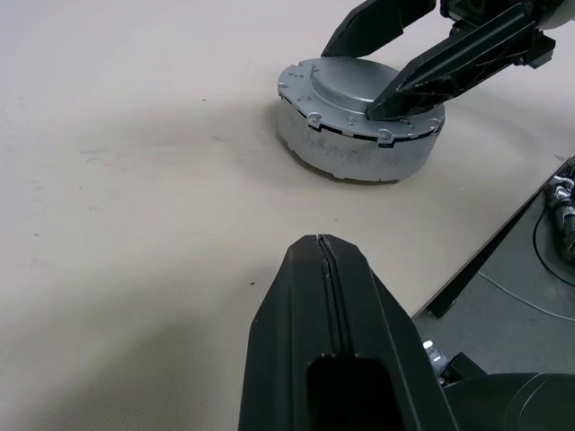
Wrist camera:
Prompt: How far away from the viewer does the lid located at (359, 95) sit? No need to be exact.
Response: around 17 centimetres

Prompt: How far does the camera sit from the housing located at (356, 152)? No need to be exact.
Response: around 17 centimetres

Prompt: Which has the larger depth value, pixel (165, 200) or pixel (493, 131)?
Response: pixel (493, 131)

Prompt: For this image, determine the depth of pixel (372, 148). No need to be exact.
Response: around 17 centimetres

Prompt: Is pixel (536, 277) or pixel (514, 128) the nearer one?
Response: pixel (514, 128)

Prompt: distance from camera to pixel (154, 160)? No need to be exact.
Response: around 18 centimetres

Prompt: how far away is pixel (99, 363) from the camera in this shot
No need to be exact.
Response: around 11 centimetres

